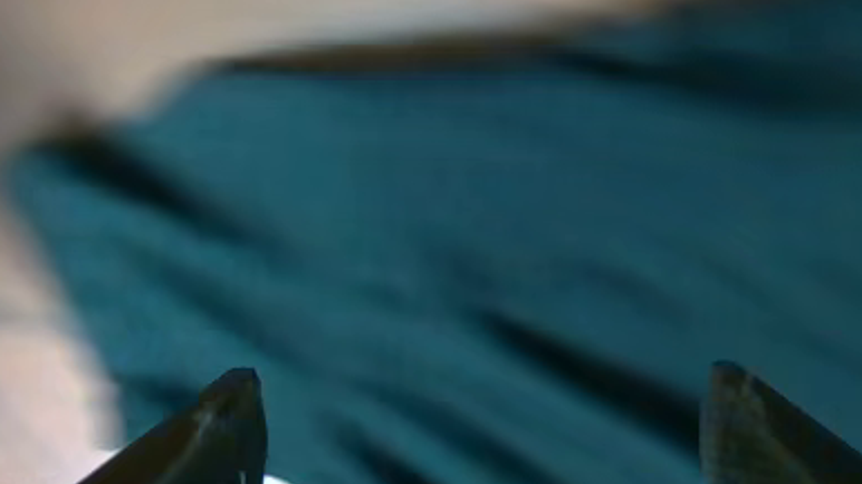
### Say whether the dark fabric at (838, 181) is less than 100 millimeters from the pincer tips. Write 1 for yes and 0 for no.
0

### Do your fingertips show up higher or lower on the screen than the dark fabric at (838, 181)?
lower

